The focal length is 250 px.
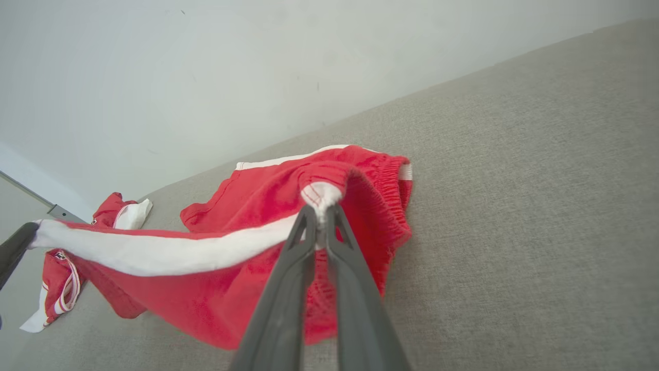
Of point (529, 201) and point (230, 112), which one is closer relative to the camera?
point (529, 201)

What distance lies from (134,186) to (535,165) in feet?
3.596

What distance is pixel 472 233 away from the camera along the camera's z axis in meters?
0.184

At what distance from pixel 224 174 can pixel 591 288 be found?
45.5cm

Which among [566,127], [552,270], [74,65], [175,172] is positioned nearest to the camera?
[552,270]

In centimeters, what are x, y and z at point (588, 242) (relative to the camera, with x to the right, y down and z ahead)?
(16.2, 3.6, 15.1)

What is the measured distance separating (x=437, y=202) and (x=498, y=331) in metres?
0.098

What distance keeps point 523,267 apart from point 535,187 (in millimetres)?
66

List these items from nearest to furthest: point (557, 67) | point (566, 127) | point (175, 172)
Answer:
point (566, 127)
point (557, 67)
point (175, 172)

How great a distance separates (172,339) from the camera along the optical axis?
0.242 m

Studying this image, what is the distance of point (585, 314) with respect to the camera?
0.432 feet

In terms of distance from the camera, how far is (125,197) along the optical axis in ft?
3.068

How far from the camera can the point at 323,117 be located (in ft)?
2.019

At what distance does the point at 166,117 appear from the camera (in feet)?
2.188

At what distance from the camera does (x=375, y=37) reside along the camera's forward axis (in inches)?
19.03

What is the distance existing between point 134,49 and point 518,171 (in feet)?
2.432

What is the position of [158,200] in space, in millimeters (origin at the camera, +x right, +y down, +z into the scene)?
(-337, 33, 497)

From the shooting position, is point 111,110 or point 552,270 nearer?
point 552,270

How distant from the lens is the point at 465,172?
0.220 metres

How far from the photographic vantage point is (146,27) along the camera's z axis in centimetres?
51.4

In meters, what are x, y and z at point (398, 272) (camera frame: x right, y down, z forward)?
(0.053, 0.066, 0.189)

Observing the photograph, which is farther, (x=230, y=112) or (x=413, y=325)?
(x=230, y=112)

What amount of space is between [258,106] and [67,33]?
17.96 inches
